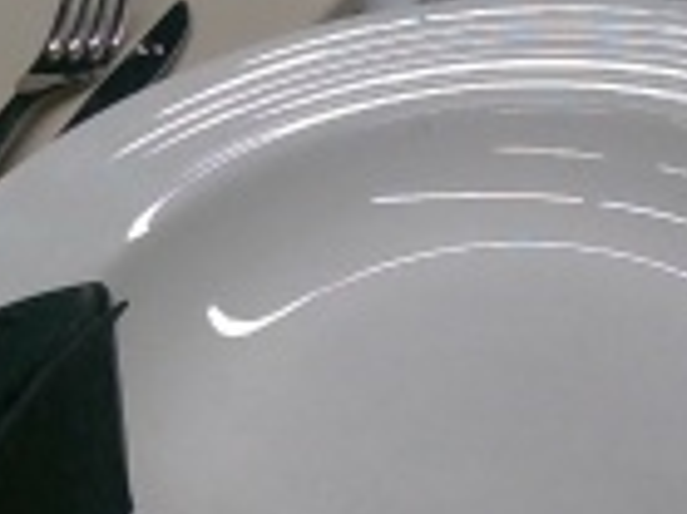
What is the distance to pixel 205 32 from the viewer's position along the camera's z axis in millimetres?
318

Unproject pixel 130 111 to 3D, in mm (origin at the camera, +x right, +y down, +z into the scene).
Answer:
(-43, -29, 225)

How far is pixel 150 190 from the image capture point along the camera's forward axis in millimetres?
212

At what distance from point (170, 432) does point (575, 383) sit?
0.238ft

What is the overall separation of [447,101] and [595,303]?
2.13 inches

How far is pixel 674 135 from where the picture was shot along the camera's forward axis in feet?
0.683

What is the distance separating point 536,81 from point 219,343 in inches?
3.34

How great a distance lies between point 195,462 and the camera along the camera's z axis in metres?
0.185

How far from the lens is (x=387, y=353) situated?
0.659 feet

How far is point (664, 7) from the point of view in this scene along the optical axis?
22.3 cm

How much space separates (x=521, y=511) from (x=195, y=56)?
0.181 metres

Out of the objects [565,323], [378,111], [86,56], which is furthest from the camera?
[86,56]

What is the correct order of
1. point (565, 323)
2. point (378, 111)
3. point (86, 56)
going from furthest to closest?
point (86, 56) → point (378, 111) → point (565, 323)

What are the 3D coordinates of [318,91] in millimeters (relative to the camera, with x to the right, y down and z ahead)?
(-5, -34, 228)

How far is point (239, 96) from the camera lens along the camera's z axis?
0.227 metres

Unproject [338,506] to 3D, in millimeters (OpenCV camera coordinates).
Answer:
(-1, 42, 177)

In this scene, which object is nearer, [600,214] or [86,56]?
[600,214]

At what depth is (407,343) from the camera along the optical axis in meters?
0.202

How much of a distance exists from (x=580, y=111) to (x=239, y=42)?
12.4 cm

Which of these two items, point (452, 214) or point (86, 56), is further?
point (86, 56)

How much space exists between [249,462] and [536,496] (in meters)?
0.049

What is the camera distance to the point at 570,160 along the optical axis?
21.7 cm
